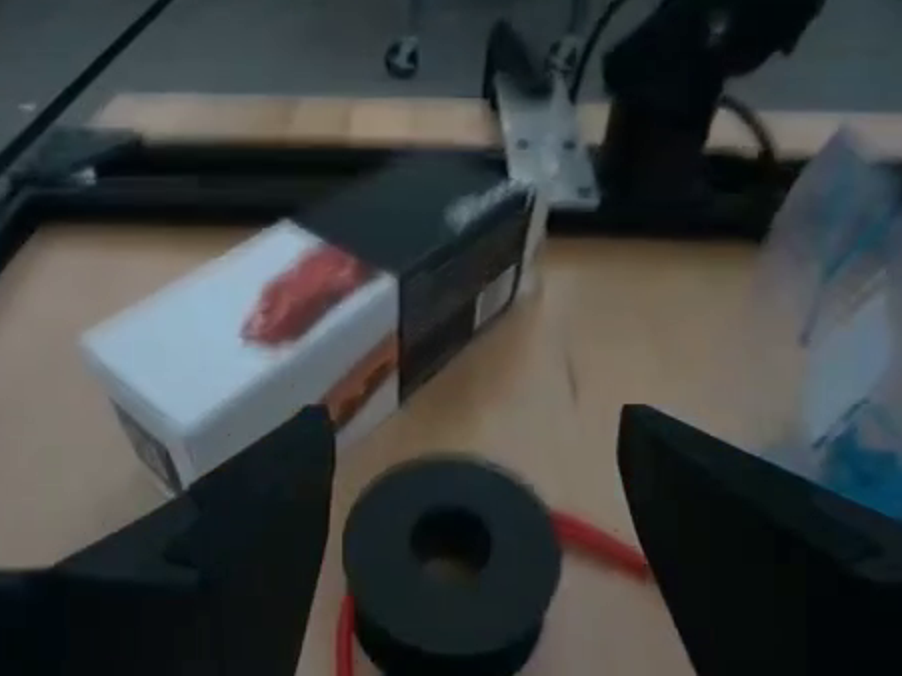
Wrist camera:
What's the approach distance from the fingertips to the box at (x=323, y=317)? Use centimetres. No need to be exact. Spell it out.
Eleven centimetres
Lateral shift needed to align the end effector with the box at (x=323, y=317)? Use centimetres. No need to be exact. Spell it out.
Five centimetres to the left
